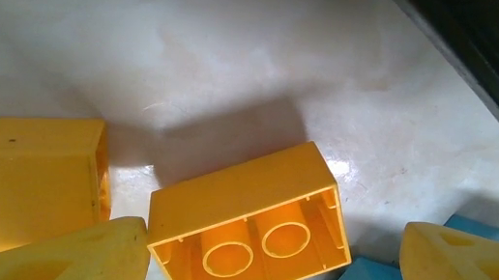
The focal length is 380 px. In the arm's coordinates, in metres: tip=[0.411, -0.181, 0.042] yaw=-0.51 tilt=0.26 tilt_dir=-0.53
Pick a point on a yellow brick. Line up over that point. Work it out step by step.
Yellow brick: at (246, 242)
Where the gripper would land: (274, 232)
Offset right in the picture: about -0.007 m
Offset up in the picture: about -0.002 m
Picture right, in the arm's axes = (cos(yaw), sin(yaw)) = (cos(-0.51), sin(-0.51)) = (0.873, -0.488)
Picture up, in the arm's axes = (-sin(yaw), cos(yaw)) = (0.488, 0.873)
Move = offset right * picture right + offset up * picture up = -0.007 * (0.873, -0.488) + (-0.002) * (0.488, 0.873) = (-0.007, 0.002) m
Target = tip + move = (0.411, -0.181) + (-0.007, 0.002) = (0.404, -0.179) m
Length of the move = sqrt((-0.007)^2 + 0.002^2) = 0.007 m
Already lined up (within 0.02 m)? 0.007 < 0.02, so yes
